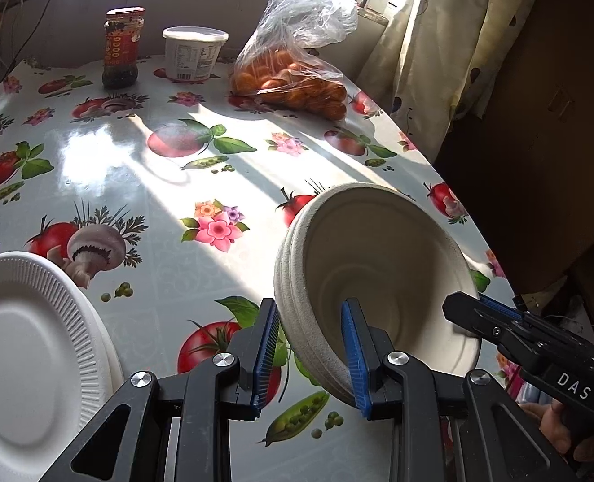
Seen from the camera, the spot at pixel (507, 93) lies at a depth of 27 inches.
From the lens, the spot at pixel (335, 110) is about 17 inches away.
The distance from the camera to the spot at pixel (224, 214) comes out to 10 inches.
The image puts the spot at pixel (213, 291) at a depth of 8 inches.
The estimated depth of the spot at pixel (420, 231) from the camera is 7 inches.
When the spot at pixel (286, 414) and the spot at pixel (112, 64) are compared by distance to the camera, the closer is the spot at pixel (286, 414).
The Euclidean distance from the spot at pixel (224, 214) to the spot at pixel (286, 414) measures 7 inches.
